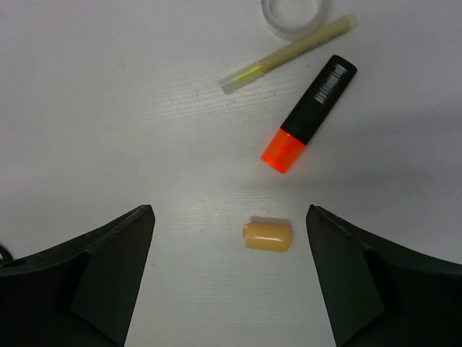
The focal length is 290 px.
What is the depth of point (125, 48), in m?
0.27
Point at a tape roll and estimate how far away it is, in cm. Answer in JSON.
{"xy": [291, 32], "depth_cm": 23.0}
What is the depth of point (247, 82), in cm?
25.3
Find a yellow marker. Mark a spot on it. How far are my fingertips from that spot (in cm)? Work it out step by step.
Where the fingertips would meet: at (228, 212), depth ≈ 14.9 cm
Yellow marker: at (345, 23), depth ≈ 22.4 cm
Ahead = object depth - fingertip depth = 22.4 - 14.9 = 7.5 cm
Right of the fingertips ≈ 9.3 cm
Down from the fingertips ≈ -13.9 cm
Total distance = sqrt(ahead^2 + right^2 + down^2) = sqrt(7.5^2 + 9.3^2 + (-13.9)^2) = 18.3 cm
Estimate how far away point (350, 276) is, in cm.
9.4
